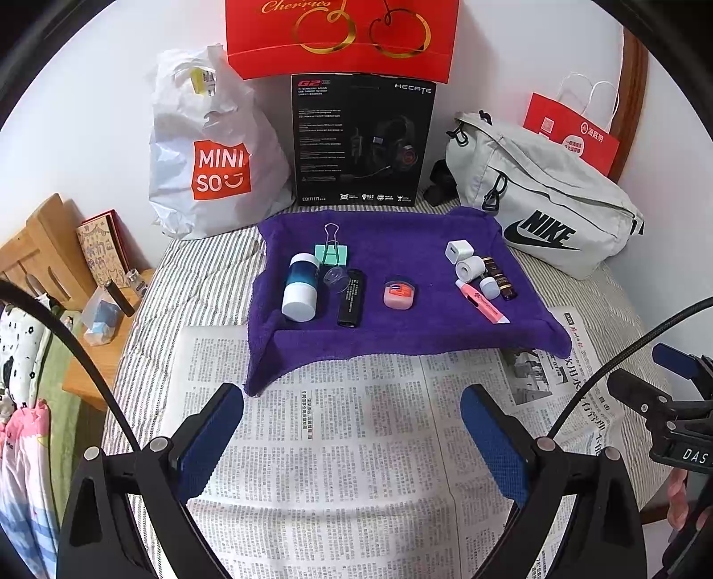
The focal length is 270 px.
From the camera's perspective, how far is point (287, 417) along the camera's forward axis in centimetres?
23.4

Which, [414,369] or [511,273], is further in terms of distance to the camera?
[511,273]

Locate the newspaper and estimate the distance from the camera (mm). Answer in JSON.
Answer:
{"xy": [357, 446], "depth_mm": 219}

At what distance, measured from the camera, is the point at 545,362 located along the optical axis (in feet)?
0.894

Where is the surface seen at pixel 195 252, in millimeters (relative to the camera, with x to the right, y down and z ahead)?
(-245, -89, 373)

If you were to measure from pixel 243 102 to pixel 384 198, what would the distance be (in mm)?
285

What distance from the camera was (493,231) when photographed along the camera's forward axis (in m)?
0.371

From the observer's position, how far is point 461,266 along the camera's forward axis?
0.337 meters

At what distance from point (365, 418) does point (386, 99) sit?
0.409 m

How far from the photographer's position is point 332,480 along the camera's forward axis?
19.7 cm

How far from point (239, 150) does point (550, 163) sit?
0.470 metres

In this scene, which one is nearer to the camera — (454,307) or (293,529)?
(293,529)

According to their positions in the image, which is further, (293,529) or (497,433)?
(293,529)

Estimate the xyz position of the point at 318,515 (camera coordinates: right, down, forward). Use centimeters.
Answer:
(-2.7, 16.8, 17.6)

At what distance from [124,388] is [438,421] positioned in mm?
352

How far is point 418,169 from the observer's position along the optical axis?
406 mm

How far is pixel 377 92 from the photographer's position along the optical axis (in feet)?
0.975

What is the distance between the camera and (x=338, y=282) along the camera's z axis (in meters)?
0.307

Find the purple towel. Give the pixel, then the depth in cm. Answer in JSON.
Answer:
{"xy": [401, 330], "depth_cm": 25.5}
